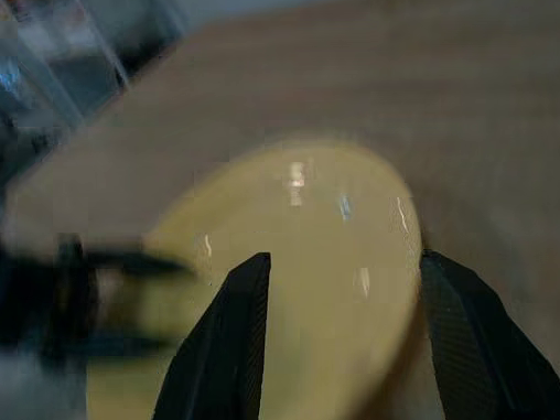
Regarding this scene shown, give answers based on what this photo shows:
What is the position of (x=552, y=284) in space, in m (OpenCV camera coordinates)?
(0.115, 0.032, 0.183)

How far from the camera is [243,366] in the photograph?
7.2 cm

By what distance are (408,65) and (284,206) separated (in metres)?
0.190

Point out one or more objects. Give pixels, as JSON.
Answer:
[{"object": "plate", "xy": [300, 282]}]

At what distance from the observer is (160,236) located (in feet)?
1.059

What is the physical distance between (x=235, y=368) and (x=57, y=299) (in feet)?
0.722

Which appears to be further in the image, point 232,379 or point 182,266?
point 182,266

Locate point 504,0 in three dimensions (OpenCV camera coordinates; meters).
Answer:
(0.205, -0.192, 0.398)

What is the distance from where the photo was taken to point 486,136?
0.274 meters

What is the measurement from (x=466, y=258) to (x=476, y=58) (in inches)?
8.49

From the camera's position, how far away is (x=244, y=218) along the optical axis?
31.2cm

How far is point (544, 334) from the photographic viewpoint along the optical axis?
0.169 m

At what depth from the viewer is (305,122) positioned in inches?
15.64

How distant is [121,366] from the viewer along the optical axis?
0.245m

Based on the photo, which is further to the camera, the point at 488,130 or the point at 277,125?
the point at 277,125

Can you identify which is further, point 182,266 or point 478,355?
point 182,266

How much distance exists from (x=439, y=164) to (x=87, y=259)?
224mm

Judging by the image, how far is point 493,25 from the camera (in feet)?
1.244
